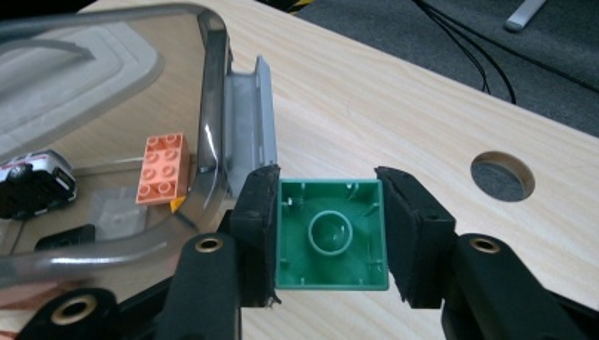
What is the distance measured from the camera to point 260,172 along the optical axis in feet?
0.315

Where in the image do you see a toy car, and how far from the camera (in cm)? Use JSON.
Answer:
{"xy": [30, 177], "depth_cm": 24.0}

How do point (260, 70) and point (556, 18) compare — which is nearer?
point (260, 70)

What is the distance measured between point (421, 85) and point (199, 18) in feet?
0.760

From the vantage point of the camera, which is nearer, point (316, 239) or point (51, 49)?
point (316, 239)

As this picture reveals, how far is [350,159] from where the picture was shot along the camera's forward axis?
11.22 inches

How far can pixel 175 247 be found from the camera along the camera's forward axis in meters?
0.118

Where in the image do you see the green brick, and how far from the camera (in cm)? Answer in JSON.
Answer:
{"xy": [328, 233], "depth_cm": 9.4}

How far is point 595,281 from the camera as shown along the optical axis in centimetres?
22.0

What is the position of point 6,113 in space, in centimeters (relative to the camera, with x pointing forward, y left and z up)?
(33.1, 30.2, 5.8)

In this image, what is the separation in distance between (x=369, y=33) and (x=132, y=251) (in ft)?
4.781

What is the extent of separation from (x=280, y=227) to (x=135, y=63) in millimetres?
346

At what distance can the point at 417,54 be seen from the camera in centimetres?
129.8

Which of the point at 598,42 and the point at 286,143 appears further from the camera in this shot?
the point at 598,42

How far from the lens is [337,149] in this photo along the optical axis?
0.292 metres

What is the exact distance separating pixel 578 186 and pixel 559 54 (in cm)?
135.4

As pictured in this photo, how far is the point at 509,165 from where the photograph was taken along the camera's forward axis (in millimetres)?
282

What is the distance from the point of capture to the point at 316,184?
0.094 meters

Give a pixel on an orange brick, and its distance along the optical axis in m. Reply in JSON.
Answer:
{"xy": [163, 170], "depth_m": 0.257}

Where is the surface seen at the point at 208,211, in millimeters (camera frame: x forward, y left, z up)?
(124, 35, -16)
